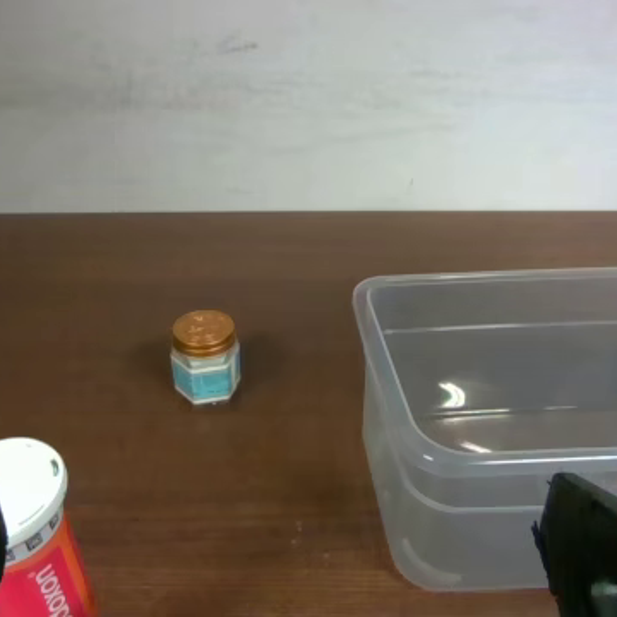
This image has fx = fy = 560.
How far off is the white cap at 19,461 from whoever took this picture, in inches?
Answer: 6.4 inches.
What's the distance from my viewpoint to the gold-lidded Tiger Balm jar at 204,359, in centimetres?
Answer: I'd estimate 34.0 centimetres.
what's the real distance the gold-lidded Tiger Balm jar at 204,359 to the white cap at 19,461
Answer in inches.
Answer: About 7.1 inches, straight-line.
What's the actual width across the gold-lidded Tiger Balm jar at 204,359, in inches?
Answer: The gold-lidded Tiger Balm jar at 204,359: about 1.6 inches.
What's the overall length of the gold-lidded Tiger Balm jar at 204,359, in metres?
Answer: I'd say 0.059 metres.
